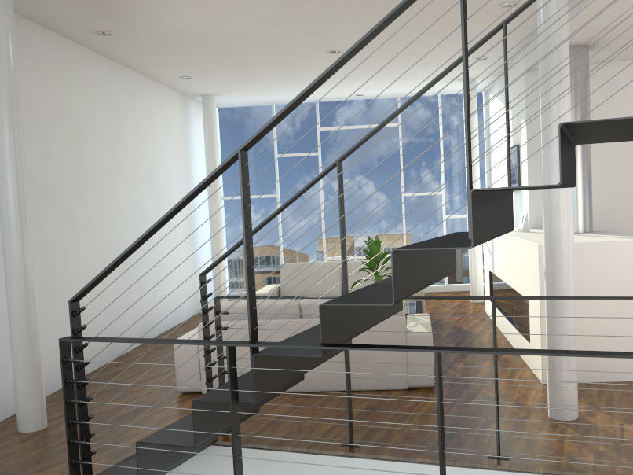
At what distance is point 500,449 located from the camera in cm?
309

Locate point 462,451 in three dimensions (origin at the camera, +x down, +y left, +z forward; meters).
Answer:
(0.97, -0.66, 3.10)

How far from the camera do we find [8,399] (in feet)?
13.5

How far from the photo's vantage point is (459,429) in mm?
3393

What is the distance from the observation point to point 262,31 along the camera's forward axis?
507cm

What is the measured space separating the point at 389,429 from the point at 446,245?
1653mm

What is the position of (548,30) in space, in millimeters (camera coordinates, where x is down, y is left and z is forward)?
(-1004, -1126, 3355)

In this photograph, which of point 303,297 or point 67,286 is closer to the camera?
point 303,297

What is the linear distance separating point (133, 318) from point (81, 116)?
176cm

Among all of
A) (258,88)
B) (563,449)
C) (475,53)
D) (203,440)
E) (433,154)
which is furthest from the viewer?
(433,154)

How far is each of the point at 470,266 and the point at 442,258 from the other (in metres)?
4.97

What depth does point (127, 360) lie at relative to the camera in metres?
5.50

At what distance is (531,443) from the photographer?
10.3 ft

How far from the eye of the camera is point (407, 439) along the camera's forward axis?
3304mm

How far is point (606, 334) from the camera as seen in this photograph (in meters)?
4.07

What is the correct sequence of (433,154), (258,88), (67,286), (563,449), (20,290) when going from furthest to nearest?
(433,154) > (258,88) > (67,286) > (20,290) > (563,449)

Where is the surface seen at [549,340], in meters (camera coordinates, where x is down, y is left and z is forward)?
(0.52, -1.18, 3.46)

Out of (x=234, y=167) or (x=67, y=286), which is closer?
(x=67, y=286)

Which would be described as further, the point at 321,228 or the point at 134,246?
the point at 321,228

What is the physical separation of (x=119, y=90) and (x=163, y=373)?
2.47 meters

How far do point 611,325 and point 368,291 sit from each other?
2.30 m

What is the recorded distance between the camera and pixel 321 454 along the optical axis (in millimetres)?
3245

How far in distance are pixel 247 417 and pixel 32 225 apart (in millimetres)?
2126
